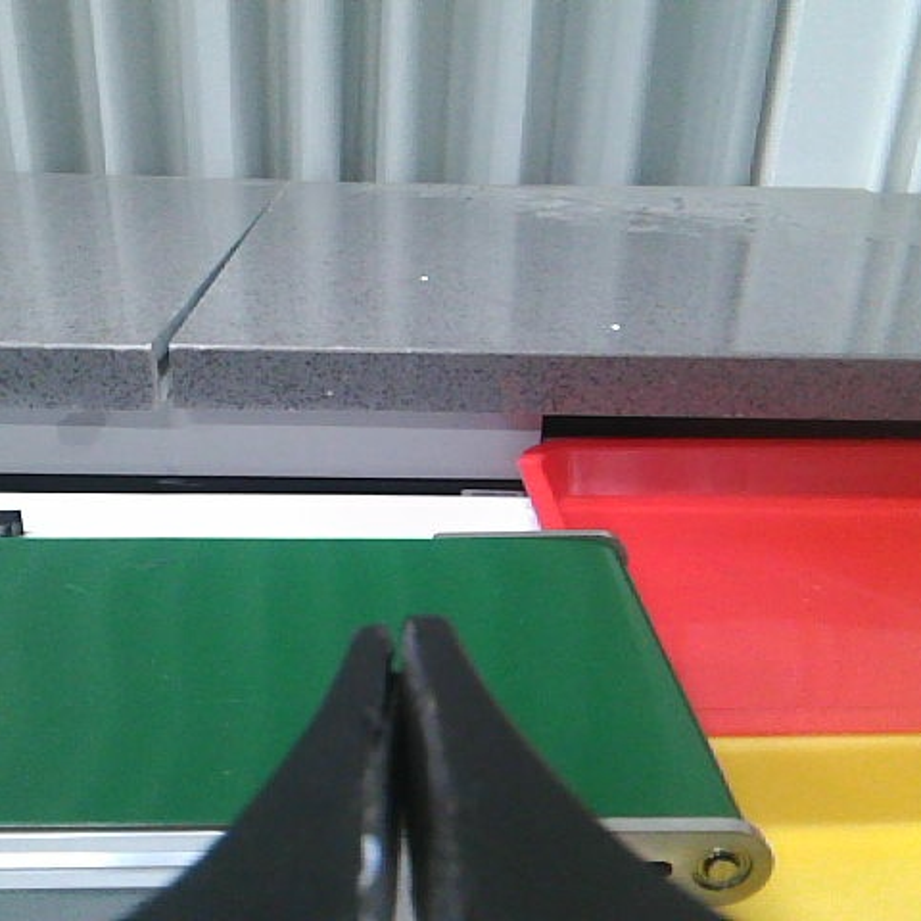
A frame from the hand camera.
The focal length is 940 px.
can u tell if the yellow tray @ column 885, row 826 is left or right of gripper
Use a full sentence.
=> From the hand's current position, the yellow tray @ column 885, row 826 is to the right.
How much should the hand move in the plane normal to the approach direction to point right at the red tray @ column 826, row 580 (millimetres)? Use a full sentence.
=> The sideways and vertical offset from the gripper's axis to the red tray @ column 826, row 580 is 218 millimetres right and 164 millimetres down.
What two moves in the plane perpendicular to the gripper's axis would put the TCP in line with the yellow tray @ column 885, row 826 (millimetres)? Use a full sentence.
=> To center the yellow tray @ column 885, row 826 on the tool axis, the gripper moves 167 millimetres right and 167 millimetres down.
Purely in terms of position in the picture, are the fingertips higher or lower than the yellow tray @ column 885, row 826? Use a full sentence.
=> The fingertips are higher in the picture.
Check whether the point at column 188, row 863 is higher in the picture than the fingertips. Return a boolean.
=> False.
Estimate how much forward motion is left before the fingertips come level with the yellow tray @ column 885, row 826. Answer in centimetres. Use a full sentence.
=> Projected onto the approach axis, the distance from the fingertips to the yellow tray @ column 885, row 826 comes to 15.8 centimetres.
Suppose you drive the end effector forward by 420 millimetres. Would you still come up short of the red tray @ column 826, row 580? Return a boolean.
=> false
